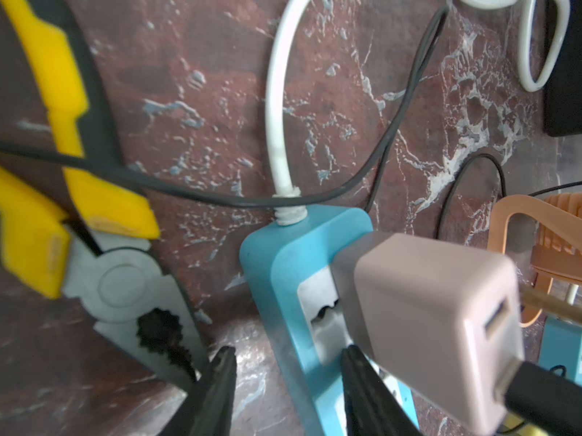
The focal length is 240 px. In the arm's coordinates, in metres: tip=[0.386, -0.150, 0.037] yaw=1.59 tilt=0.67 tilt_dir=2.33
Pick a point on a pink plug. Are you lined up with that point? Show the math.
Pink plug: at (430, 321)
Where the gripper would land if lowered straight down: (286, 355)
Gap right in the picture ≈ 0.013 m
Gap up in the picture ≈ 0.028 m
Picture right, in the arm's axes = (cos(yaw), sin(yaw)) = (cos(1.59), sin(1.59)) = (-0.019, 1.000)
Picture up, in the arm's axes = (-sin(yaw), cos(yaw)) = (-1.000, -0.019)
Move = gap right · picture right + gap up · picture up = 0.013 · (-0.019, 1.000) + 0.028 · (-1.000, -0.019) = (-0.028, 0.012) m
Target = tip + move = (0.386, -0.150) + (-0.028, 0.012) = (0.358, -0.138) m
Length of the move = √((-0.028)² + 0.012²) = 0.030 m
Lined up (within 0.02 m)? 0.030 ≥ 0.02, so no
